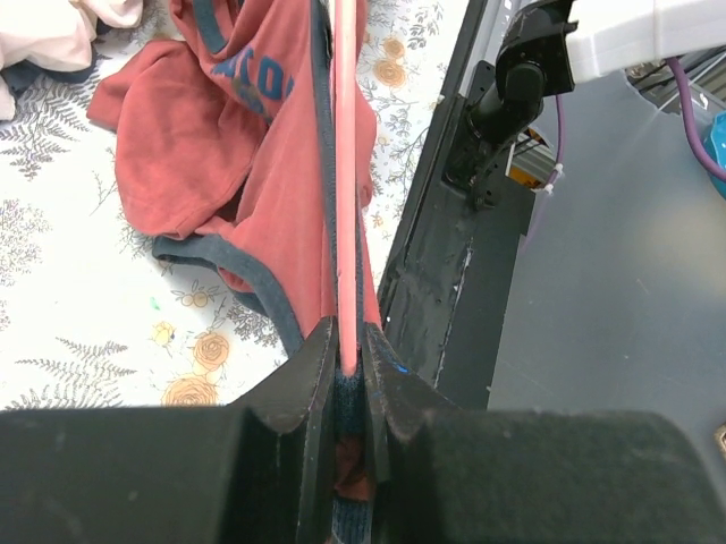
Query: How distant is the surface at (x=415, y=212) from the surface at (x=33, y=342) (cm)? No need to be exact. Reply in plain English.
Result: It's about 35cm.
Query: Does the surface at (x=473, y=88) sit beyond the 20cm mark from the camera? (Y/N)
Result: Y
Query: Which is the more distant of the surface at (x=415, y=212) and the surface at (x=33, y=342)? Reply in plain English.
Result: the surface at (x=415, y=212)
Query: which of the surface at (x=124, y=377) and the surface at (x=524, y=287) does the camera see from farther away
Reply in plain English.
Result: The surface at (x=524, y=287) is the farther one.
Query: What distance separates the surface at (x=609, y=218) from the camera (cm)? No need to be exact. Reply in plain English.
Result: Roughly 55cm from the viewpoint.
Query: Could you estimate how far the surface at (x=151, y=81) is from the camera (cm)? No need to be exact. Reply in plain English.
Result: Somewhere near 33cm.
